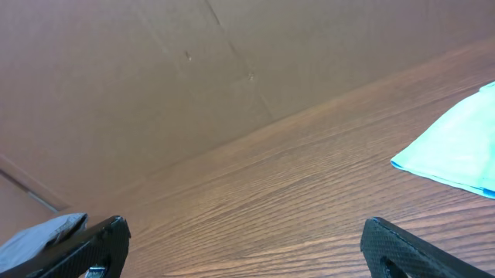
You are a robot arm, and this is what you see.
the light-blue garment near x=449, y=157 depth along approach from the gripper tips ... 19 cm
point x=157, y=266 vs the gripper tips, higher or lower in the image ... lower
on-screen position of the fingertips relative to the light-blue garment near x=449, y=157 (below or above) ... below
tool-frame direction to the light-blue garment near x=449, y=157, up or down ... down
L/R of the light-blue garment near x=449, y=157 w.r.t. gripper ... right
